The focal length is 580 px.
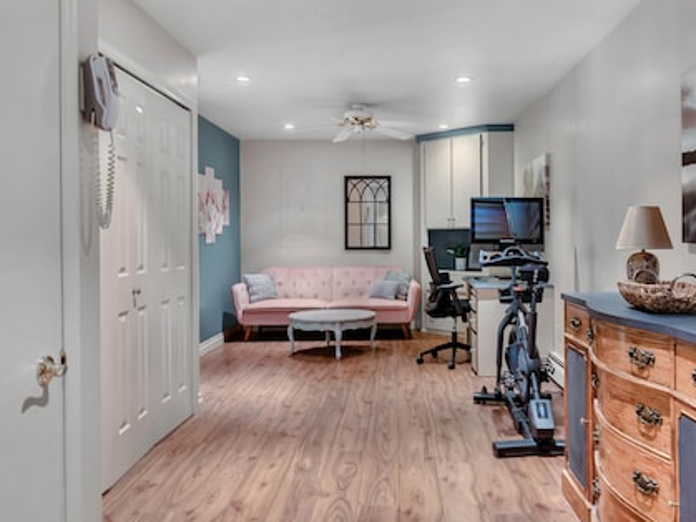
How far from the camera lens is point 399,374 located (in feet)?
17.6

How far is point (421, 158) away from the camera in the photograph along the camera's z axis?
7557 millimetres

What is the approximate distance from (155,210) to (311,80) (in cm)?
183

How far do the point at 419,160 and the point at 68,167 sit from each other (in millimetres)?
6284

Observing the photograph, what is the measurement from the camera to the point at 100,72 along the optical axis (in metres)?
1.79

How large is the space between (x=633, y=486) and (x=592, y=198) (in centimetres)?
254

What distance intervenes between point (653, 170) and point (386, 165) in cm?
510

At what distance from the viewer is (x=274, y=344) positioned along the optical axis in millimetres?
7026

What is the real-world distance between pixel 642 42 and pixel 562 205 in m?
1.97

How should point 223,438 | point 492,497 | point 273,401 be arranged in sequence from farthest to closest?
point 273,401, point 223,438, point 492,497

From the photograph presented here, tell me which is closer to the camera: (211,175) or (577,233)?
(577,233)

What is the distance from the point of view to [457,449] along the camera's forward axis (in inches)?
138

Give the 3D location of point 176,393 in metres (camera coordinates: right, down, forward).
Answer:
(-1.13, 0.88, 4.10)

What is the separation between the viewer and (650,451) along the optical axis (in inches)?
71.4

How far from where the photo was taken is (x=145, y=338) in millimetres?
3620

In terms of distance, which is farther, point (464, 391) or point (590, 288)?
point (464, 391)

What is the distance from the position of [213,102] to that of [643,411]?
492cm

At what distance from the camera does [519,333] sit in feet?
12.5

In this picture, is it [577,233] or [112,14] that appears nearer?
[112,14]

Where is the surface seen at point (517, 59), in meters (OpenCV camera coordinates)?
(1.25, -1.49, 4.12)

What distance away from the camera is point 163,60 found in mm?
3724

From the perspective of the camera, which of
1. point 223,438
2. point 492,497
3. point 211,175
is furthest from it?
point 211,175

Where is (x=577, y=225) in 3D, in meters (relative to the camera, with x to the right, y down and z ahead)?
(1.79, -0.28, 4.39)
